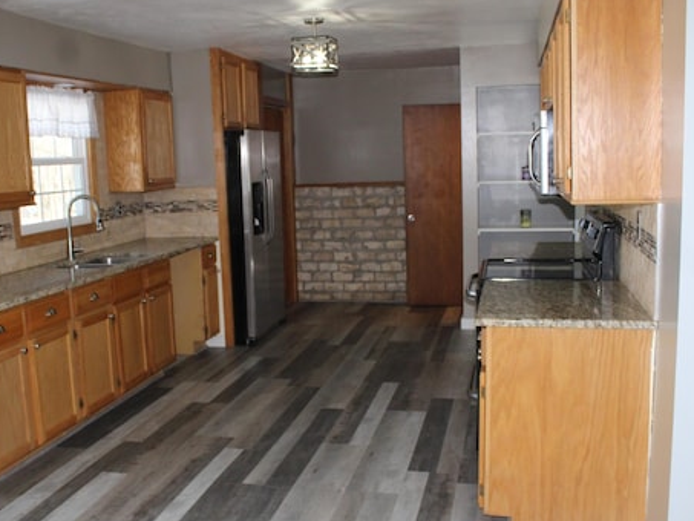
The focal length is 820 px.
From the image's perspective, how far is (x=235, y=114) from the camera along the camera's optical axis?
6.67 meters

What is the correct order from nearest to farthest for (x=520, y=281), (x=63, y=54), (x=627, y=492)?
(x=627, y=492)
(x=520, y=281)
(x=63, y=54)

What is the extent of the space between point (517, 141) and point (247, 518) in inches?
170

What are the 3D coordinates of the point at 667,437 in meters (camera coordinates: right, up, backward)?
(1.07, -0.59, -2.79)

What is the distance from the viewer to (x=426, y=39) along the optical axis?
20.6ft

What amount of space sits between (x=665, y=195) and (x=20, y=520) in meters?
2.92

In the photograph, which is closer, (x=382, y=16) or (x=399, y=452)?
(x=399, y=452)

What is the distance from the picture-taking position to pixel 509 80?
6.64 m

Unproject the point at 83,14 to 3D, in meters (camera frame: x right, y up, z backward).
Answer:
(-1.52, 1.42, -4.64)

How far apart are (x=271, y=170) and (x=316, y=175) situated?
1660 millimetres

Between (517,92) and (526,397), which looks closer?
(526,397)

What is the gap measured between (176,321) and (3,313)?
2.58 meters

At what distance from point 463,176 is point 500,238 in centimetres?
62

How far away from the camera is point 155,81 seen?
621cm

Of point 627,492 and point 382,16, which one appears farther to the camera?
point 382,16

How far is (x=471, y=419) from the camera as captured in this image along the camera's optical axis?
472 cm

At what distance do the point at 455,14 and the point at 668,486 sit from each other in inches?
135

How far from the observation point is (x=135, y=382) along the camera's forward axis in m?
5.25

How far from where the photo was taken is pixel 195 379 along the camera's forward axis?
5.70 meters

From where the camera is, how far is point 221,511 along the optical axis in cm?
355

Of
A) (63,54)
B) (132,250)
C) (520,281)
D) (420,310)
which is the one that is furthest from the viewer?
(420,310)

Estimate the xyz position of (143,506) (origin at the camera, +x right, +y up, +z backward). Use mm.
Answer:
(-916, -1107, -3606)

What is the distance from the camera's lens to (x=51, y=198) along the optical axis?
5481 mm
